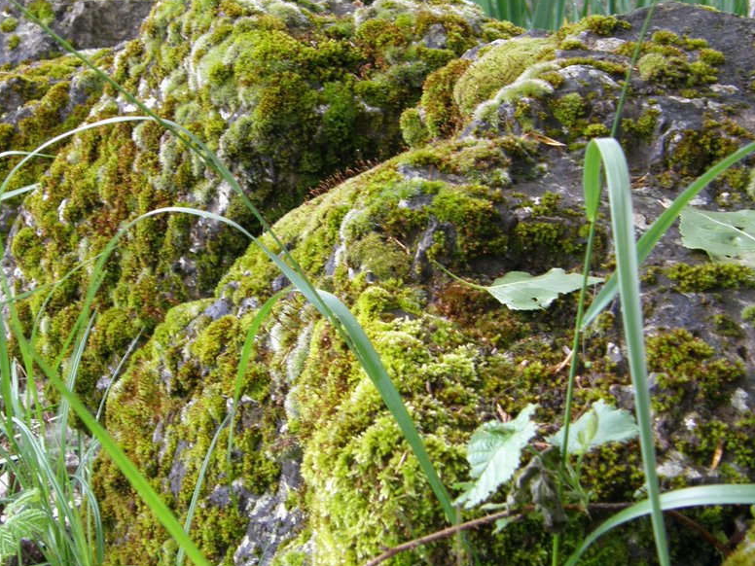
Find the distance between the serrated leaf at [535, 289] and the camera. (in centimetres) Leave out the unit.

78

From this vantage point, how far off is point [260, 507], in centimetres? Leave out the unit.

80

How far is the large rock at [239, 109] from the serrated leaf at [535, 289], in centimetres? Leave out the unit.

39

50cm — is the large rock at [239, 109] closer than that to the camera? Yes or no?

No.

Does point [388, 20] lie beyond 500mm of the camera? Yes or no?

Yes.

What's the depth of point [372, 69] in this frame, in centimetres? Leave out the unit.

106

